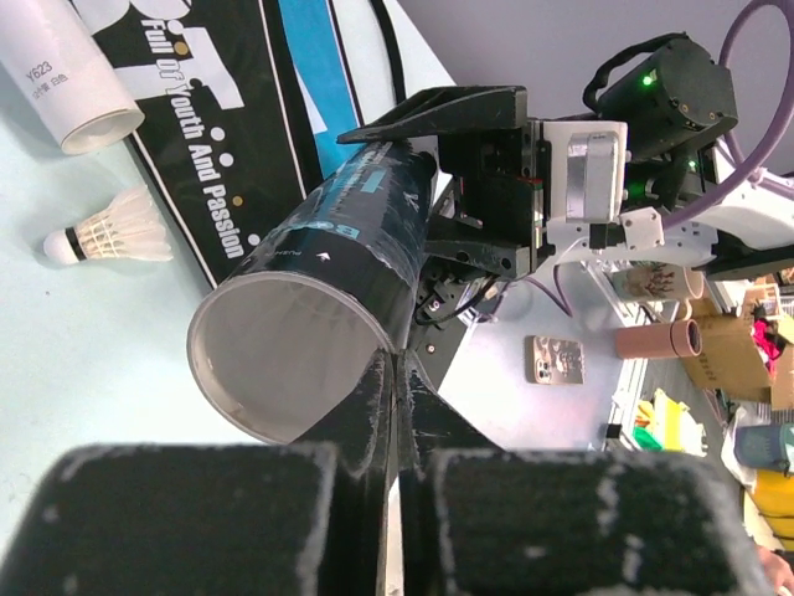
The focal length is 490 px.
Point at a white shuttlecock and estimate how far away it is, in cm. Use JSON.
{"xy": [128, 230], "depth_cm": 37.1}
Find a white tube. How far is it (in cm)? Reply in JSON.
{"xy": [51, 56], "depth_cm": 34.2}
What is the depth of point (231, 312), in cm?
16.4
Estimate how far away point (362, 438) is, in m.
0.081
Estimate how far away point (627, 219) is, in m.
0.256
